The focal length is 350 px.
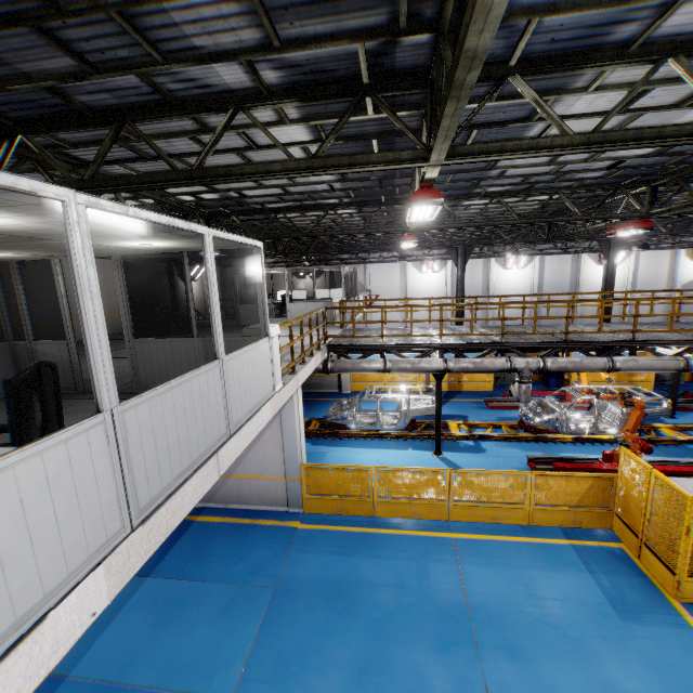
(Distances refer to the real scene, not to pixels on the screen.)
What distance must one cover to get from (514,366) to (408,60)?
9.24 metres

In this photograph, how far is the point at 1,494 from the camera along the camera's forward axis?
2.18 metres

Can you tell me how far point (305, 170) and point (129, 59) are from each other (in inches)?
95.0

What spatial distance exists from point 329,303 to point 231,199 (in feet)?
25.5

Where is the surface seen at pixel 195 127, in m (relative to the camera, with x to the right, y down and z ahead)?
(-2.66, -3.86, 6.10)

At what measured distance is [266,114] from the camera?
5.74 meters

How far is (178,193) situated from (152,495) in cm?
957

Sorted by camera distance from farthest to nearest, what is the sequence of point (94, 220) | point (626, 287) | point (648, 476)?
point (626, 287)
point (648, 476)
point (94, 220)

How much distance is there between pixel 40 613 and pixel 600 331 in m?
13.7

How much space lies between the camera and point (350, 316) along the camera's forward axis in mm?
19453

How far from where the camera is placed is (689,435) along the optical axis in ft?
43.2

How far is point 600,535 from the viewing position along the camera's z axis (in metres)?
8.55

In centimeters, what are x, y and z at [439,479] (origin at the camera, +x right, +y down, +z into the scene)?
(244, 350, 913)

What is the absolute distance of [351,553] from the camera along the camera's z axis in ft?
27.2

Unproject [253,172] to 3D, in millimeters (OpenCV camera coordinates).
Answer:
(-1408, -2643, 5270)

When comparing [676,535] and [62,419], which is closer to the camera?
[62,419]

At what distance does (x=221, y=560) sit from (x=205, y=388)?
19.7ft

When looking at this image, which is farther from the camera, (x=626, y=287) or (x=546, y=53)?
(x=626, y=287)

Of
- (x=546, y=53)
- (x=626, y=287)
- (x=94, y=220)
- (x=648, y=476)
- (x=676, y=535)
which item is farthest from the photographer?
(x=626, y=287)

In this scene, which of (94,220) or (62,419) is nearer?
(94,220)

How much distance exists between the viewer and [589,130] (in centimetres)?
695

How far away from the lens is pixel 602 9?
363 centimetres

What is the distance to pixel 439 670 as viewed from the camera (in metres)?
5.76
